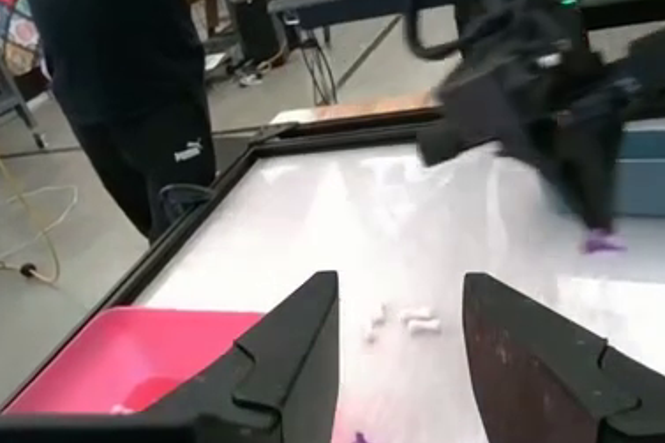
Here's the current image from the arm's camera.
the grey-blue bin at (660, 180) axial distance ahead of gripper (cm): 33.2
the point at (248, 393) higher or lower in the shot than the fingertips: lower
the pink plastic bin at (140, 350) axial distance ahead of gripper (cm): 28.2
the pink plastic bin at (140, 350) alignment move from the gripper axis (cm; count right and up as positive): -17.6, -20.9
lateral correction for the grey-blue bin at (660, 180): right
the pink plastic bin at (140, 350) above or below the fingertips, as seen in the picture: below
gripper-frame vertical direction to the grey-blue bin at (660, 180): down
